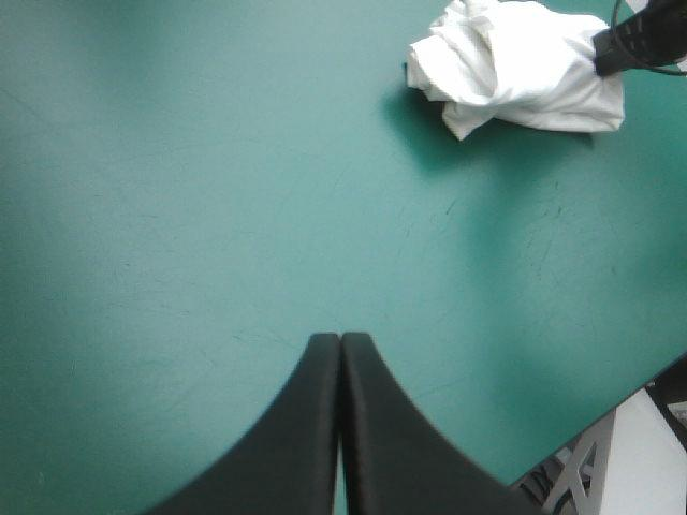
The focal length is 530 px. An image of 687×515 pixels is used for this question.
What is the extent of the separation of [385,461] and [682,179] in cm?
66.4

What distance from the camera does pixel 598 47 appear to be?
514 millimetres

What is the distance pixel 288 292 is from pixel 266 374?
67 millimetres

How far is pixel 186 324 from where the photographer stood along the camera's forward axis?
0.397 metres

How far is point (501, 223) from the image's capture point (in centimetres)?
51.4

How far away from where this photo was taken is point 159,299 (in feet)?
1.311

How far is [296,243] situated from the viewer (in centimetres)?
44.9

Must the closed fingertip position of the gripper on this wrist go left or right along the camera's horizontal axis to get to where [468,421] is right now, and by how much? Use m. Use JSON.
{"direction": "right", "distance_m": 0.101}

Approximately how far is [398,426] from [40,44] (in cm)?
50.3

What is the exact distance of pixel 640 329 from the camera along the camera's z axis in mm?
505

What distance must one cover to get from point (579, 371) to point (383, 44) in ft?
1.234

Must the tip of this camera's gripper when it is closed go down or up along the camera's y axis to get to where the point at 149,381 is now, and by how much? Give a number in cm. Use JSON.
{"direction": "down", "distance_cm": 7.4}

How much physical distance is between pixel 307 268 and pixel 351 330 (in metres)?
0.063

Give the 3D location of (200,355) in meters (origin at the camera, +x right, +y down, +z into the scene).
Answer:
(-0.102, 0.091, 0.390)

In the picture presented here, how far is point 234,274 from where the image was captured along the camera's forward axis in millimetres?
423

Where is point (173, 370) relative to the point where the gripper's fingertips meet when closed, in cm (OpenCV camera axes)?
(-12.0, 6.8, 26.2)

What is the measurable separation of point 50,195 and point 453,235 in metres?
0.339

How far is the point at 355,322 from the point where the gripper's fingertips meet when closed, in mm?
316

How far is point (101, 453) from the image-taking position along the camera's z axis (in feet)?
1.148

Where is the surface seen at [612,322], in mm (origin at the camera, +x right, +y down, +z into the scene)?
(255, 85, 500)

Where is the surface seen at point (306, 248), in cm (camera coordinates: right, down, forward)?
(-2.8, 1.5, 44.9)

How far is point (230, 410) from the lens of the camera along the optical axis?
380 mm
